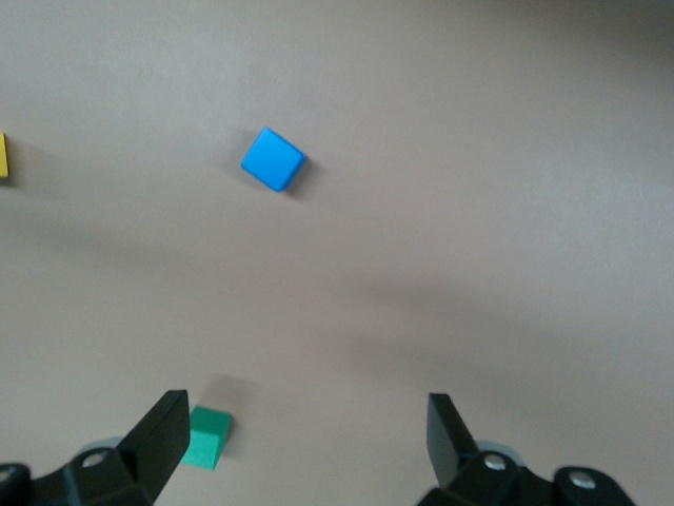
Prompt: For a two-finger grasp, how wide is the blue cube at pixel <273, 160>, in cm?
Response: 5.5

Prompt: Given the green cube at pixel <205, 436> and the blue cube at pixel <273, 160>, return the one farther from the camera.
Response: green cube

